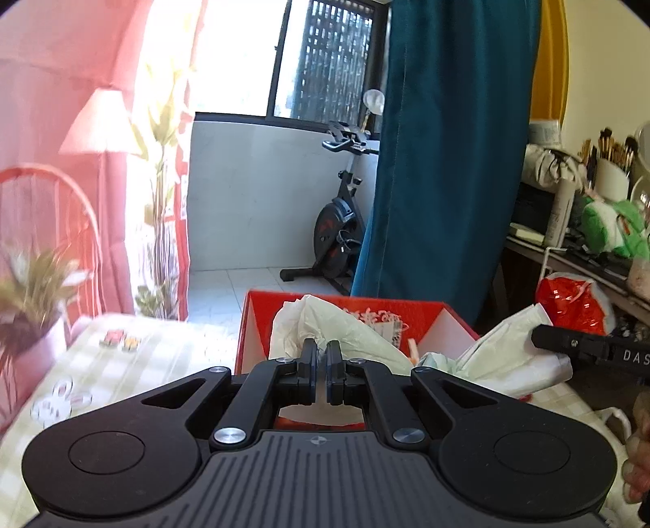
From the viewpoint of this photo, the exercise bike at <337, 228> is 1.72 metres away.
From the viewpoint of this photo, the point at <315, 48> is 1.77 metres away.
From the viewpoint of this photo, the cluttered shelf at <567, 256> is 0.47 metres away.
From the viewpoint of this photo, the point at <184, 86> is 0.69 metres away.
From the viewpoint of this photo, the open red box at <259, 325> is 0.42 metres away.
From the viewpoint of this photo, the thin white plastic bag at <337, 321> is 0.15 metres away.
